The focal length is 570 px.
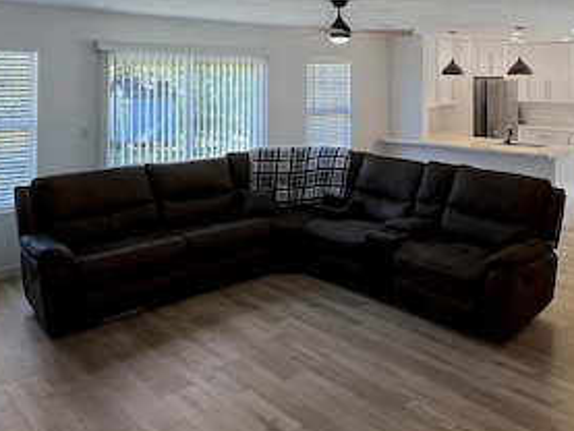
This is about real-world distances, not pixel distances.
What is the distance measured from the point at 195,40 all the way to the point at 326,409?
4.46m

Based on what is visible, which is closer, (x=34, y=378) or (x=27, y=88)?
(x=34, y=378)

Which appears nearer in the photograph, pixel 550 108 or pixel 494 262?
pixel 494 262

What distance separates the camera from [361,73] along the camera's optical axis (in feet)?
25.5

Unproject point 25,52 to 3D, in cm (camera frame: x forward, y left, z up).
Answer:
(548, 226, 151)

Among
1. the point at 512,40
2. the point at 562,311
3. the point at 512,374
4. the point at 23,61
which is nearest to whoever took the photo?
the point at 512,374

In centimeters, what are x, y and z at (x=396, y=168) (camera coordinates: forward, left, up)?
(540, -110, 47)

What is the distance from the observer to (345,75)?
25.1ft

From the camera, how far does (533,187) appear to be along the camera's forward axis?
4169 millimetres

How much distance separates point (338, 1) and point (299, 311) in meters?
2.45

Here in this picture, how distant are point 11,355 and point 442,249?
9.60ft

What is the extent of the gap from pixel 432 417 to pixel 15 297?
3676mm

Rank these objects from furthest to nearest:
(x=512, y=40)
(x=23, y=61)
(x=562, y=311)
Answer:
(x=512, y=40)
(x=23, y=61)
(x=562, y=311)

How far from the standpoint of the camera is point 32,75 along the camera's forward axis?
220 inches

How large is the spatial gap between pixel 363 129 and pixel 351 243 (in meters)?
3.51

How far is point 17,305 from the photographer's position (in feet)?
16.7

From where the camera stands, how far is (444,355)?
3.66m

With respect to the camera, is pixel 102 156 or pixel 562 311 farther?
pixel 102 156

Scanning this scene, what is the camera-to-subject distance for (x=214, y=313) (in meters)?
4.61

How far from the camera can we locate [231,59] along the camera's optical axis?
21.8 feet

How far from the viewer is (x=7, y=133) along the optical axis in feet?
18.3

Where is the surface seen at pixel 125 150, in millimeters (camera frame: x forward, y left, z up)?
(6149, 1555, 714)

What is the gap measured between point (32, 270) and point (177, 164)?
160 cm
